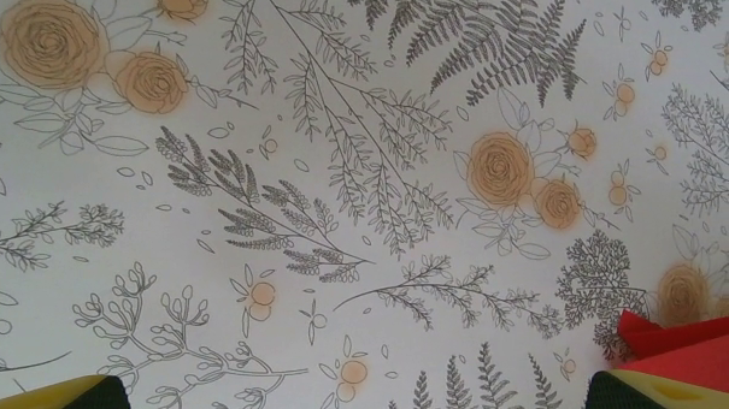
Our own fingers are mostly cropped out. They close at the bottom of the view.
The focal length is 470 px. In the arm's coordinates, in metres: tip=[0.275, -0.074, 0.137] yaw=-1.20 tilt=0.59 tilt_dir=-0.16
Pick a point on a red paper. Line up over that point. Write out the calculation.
Red paper: pixel (677, 354)
Spot straight below the gripper: (267, 311)
Offset right in the image: about 0.210 m
Offset up in the image: about -0.031 m
Image right, in the arm's axes = (cos(yaw), sin(yaw)) = (cos(-1.20), sin(-1.20)) = (0.362, -0.932)
Image up, in the arm's axes = (-sin(yaw), cos(yaw)) = (0.932, 0.362)
Move = offset right * image right + offset up * image up = 0.210 * (0.362, -0.932) + (-0.031) * (0.932, 0.362) = (0.047, -0.207) m
Target = tip + move = (0.275, -0.074) + (0.047, -0.207) = (0.322, -0.281) m
Distance to move = sqrt(0.047^2 + (-0.207)^2) = 0.212 m
Lined up to begin with (within 0.02 m)? 0.212 >= 0.02, so no
